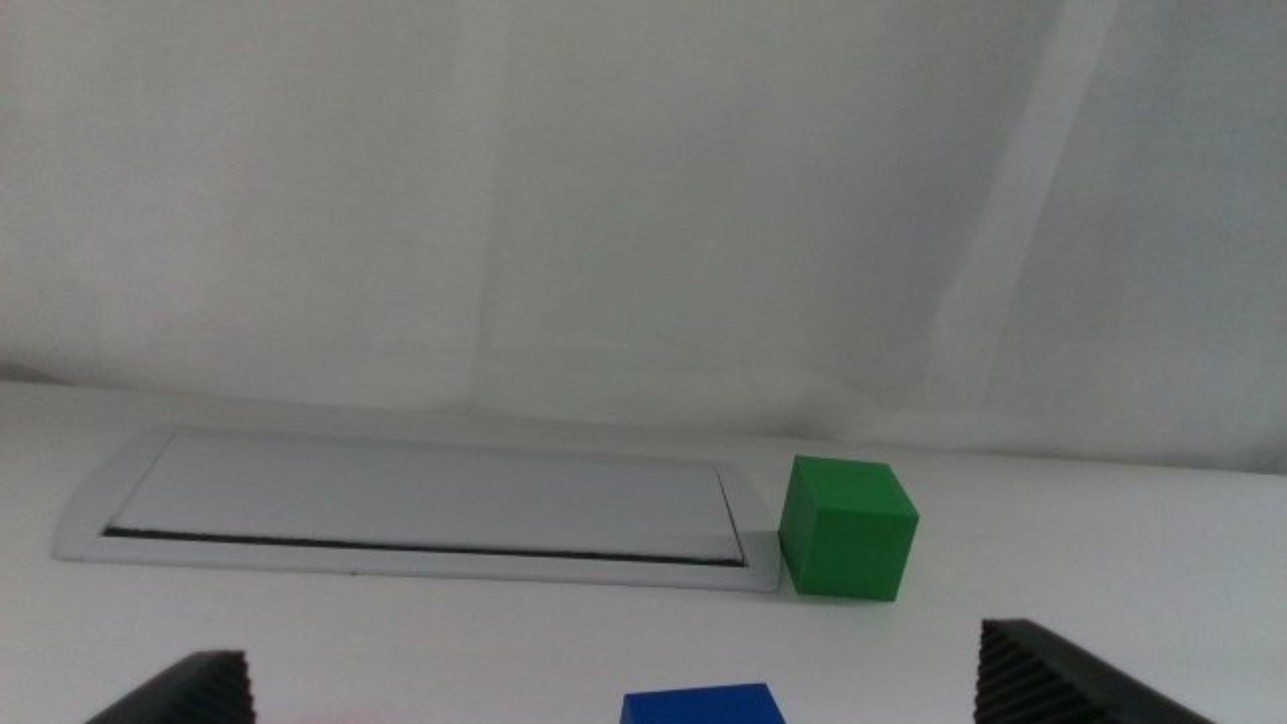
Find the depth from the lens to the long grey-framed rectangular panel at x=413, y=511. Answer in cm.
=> approx. 46 centimetres
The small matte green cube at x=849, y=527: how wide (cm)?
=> approx. 7 centimetres
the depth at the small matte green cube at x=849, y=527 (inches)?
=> approx. 17 inches
